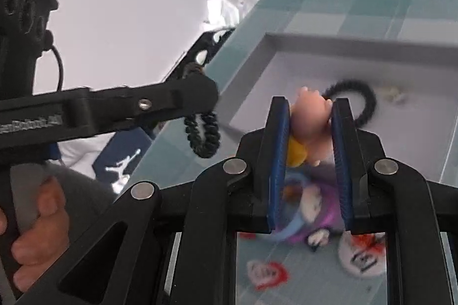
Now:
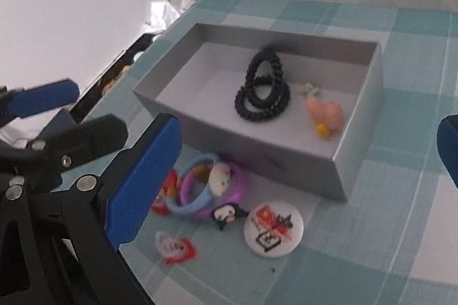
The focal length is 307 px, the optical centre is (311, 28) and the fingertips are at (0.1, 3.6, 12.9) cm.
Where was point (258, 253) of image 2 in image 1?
[353, 274]
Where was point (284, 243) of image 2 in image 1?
[380, 262]
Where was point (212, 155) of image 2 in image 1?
[299, 174]
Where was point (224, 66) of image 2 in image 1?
[300, 72]
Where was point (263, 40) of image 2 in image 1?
[340, 47]
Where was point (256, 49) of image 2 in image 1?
[332, 56]
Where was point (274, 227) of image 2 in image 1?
[370, 246]
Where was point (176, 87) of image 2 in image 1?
[254, 102]
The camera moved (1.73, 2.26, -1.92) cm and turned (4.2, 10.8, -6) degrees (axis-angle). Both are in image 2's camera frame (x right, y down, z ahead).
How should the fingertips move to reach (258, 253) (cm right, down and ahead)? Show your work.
Match in image 1: (353, 274)
Lens distortion: too large to triangulate
Depth ≈ 15.6 cm
Right of the camera ≈ -3.4 cm
Down from the camera ≈ 14.6 cm
From the fingertips = (right, down, depth) − fingertips = (-3.4, 14.6, 15.6) − (0.1, 3.6, 12.9) = (-3.5, 11.0, 2.7) cm
Between the fingers? no
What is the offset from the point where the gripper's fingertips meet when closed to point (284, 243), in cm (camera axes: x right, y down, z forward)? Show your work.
Match in image 1: (380, 262)
Lens distortion: too large to triangulate
Depth ≈ 15.6 cm
Right of the camera ≈ -1.6 cm
Down from the camera ≈ 13.5 cm
From the fingertips = (right, down, depth) − fingertips = (-1.6, 13.5, 15.6) − (0.1, 3.6, 12.9) = (-1.7, 9.9, 2.7) cm
Between the fingers? no
